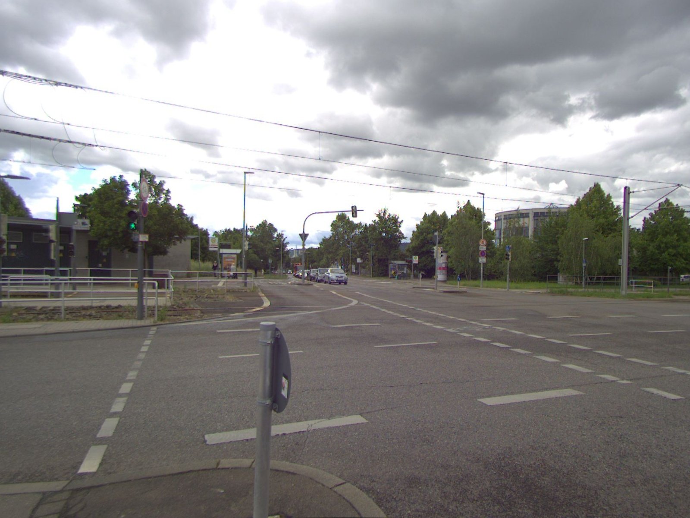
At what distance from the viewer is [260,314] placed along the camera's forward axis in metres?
13.1

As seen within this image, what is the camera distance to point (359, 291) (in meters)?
25.0

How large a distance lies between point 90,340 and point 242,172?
25205mm

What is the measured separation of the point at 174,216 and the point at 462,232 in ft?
117

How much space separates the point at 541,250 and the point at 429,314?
47.4 m

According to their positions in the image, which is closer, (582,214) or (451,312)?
(451,312)

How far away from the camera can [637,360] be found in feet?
23.9

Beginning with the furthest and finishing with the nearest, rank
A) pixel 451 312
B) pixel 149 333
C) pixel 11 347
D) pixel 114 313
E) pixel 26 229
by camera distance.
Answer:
pixel 26 229 > pixel 451 312 > pixel 114 313 > pixel 149 333 > pixel 11 347

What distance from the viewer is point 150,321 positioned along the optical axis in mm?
10917

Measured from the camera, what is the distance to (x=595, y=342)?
8.91m

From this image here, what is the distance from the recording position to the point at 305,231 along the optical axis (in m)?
34.5

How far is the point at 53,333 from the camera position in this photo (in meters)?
8.86

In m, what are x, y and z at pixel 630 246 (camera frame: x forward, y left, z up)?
(55.63, -37.61, 1.55)

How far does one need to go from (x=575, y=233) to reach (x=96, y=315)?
45.9 metres

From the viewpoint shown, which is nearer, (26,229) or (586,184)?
(26,229)

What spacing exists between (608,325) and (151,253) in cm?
3274

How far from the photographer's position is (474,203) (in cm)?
6612

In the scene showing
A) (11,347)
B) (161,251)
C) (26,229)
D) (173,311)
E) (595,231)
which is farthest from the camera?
(595,231)

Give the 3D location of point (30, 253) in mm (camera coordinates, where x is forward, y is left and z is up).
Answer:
(26630, 19622, 309)

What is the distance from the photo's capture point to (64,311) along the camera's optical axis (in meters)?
13.3

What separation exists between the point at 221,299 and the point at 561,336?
12.8 meters

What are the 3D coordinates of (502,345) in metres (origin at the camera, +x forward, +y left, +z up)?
(8.36, -3.11, -1.65)

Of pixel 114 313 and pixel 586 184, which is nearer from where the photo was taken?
pixel 114 313
